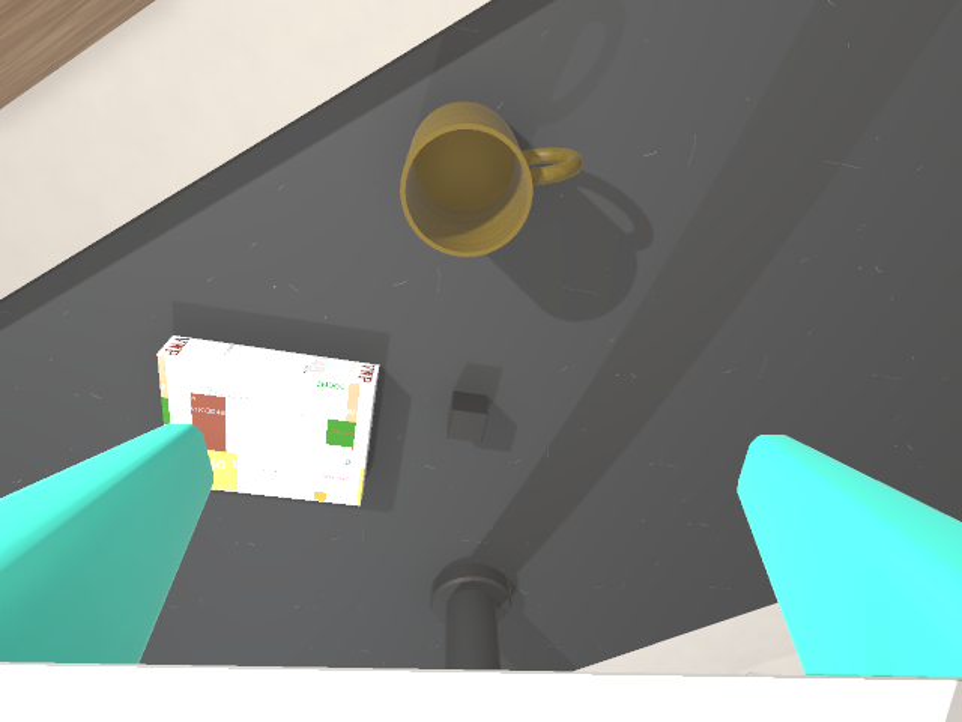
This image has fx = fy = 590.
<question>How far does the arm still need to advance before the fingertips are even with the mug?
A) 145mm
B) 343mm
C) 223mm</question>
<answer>B</answer>
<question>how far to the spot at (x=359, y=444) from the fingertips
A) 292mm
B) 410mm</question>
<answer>B</answer>
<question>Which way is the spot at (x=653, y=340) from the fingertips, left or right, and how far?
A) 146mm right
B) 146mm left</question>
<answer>A</answer>
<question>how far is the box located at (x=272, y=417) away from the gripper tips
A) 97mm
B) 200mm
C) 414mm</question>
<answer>C</answer>
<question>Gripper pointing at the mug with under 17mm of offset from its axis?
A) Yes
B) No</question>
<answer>B</answer>
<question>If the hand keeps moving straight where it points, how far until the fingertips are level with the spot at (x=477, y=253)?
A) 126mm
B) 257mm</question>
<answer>B</answer>
